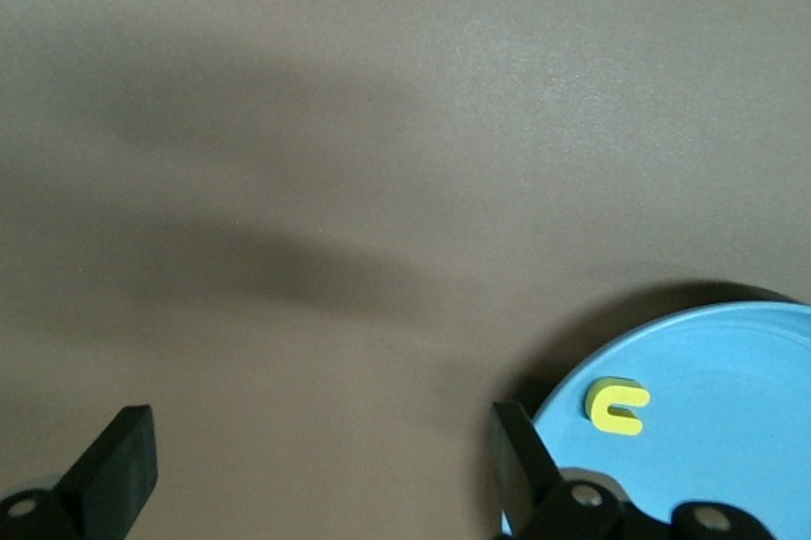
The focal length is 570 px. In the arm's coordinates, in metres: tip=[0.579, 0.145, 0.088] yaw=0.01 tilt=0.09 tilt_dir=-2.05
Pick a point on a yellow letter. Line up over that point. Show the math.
Yellow letter: at (617, 405)
Going straight down, the gripper lands at: (343, 298)
Gap right in the picture ≈ 0.124 m
Gap up in the picture ≈ -0.050 m
Picture right, in the arm's axes = (cos(yaw), sin(yaw)) = (cos(0.01), sin(0.01)) = (1.000, 0.010)
Picture up, in the arm's axes = (-sin(yaw), cos(yaw)) = (-0.010, 1.000)
Move = gap right × picture right + gap up × picture up = 0.124 × (1.000, 0.010) + (-0.050) × (-0.010, 1.000) = (0.124, -0.049) m
Target = tip + move = (0.579, 0.145) + (0.124, -0.049) = (0.703, 0.096) m
Length of the move = √(0.124² + (-0.049)²) = 0.133 m
Lined up before moving (within 0.02 m)? 0.133 ≥ 0.02, so no
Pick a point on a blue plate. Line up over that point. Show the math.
Blue plate: at (727, 363)
Going straight down, the gripper lands at: (343, 298)
Gap right in the picture ≈ 0.171 m
Gap up in the picture ≈ -0.030 m
Picture right, in the arm's axes = (cos(yaw), sin(yaw)) = (cos(0.01), sin(0.01)) = (1.000, 0.010)
Picture up, in the arm's axes = (-sin(yaw), cos(yaw)) = (-0.010, 1.000)
Move = gap right × picture right + gap up × picture up = 0.171 × (1.000, 0.010) + (-0.030) × (-0.010, 1.000) = (0.171, -0.028) m
Target = tip + move = (0.579, 0.145) + (0.171, -0.028) = (0.750, 0.117) m
Length of the move = √(0.171² + (-0.028)²) = 0.173 m
Lined up before moving (within 0.02 m)? 0.173 ≥ 0.02, so no
